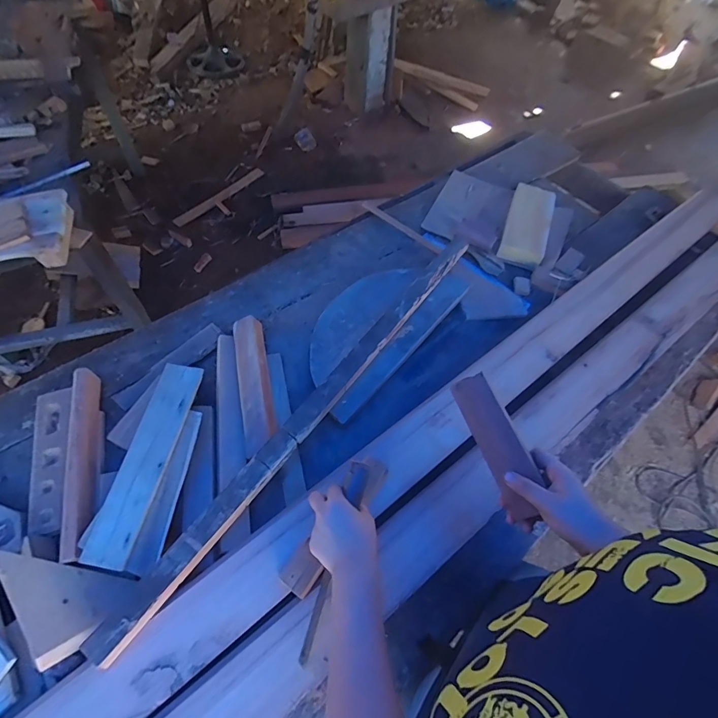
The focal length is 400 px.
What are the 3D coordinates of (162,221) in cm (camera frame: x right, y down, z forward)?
(-99.2, -69.3, 202.5)

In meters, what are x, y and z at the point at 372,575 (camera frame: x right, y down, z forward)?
(0.016, 0.263, 0.488)

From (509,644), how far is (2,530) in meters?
0.74

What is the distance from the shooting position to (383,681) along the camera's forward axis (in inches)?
15.65

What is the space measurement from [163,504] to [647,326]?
103.0cm

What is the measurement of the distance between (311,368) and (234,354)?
0.517ft

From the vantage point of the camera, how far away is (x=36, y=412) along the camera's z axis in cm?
74.2

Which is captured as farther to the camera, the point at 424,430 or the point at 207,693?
the point at 424,430

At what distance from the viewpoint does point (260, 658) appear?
20.44 inches

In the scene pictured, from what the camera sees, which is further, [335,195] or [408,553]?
[335,195]

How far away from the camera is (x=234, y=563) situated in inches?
23.21

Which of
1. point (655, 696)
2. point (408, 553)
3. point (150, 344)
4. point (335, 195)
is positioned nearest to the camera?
point (655, 696)

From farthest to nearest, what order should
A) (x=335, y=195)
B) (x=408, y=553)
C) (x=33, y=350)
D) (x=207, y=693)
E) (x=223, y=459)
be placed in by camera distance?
(x=335, y=195) > (x=33, y=350) > (x=223, y=459) > (x=408, y=553) > (x=207, y=693)

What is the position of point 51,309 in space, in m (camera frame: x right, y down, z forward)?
(-1.340, -0.216, 1.751)

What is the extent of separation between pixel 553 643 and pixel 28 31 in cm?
241.5

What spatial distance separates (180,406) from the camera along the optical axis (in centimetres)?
68.5

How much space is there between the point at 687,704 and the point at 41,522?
799 mm

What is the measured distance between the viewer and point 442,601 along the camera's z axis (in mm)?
663

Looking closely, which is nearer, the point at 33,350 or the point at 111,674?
the point at 111,674

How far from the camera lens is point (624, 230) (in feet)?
3.87

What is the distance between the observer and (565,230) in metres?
1.16

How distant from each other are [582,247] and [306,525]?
3.228ft

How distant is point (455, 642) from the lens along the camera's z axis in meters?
0.62
